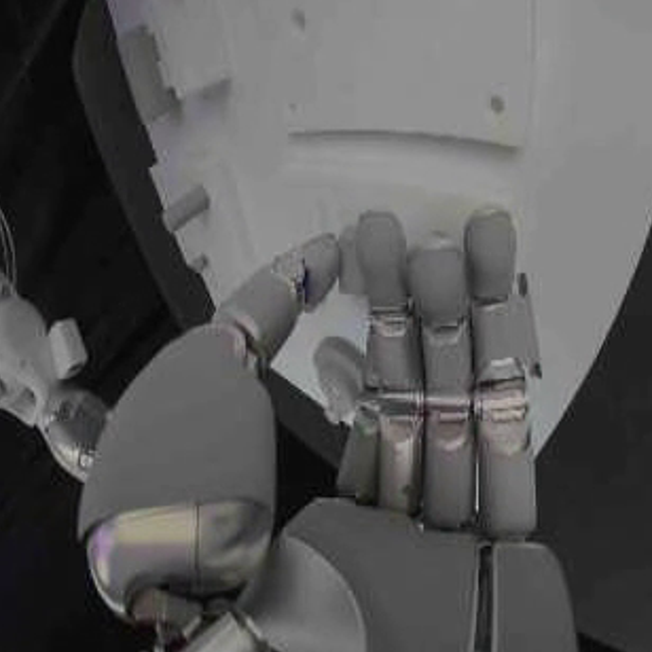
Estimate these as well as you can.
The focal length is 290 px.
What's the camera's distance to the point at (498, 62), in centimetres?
About 6.4 cm from the camera.

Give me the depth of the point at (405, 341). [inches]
Depth: 3.9 in.

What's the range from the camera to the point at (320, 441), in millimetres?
About 409 mm from the camera.

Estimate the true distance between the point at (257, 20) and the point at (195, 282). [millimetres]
roughly 345 mm

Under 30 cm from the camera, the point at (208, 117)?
Yes.

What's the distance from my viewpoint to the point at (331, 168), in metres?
0.136 m from the camera.

